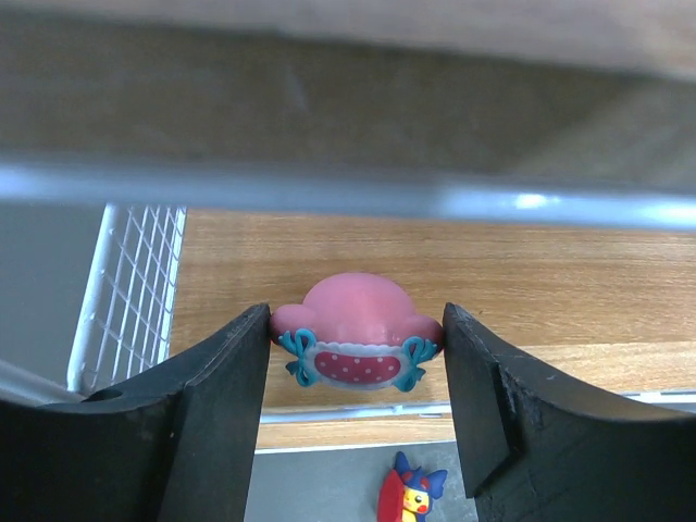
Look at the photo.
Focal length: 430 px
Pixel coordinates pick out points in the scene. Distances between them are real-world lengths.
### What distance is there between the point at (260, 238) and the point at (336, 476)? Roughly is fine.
279 mm.

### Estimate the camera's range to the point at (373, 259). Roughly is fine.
200 mm.

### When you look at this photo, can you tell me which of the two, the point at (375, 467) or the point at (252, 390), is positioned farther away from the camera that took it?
The point at (375, 467).

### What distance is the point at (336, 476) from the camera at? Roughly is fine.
383 mm.

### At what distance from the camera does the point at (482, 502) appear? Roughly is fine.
100 mm.

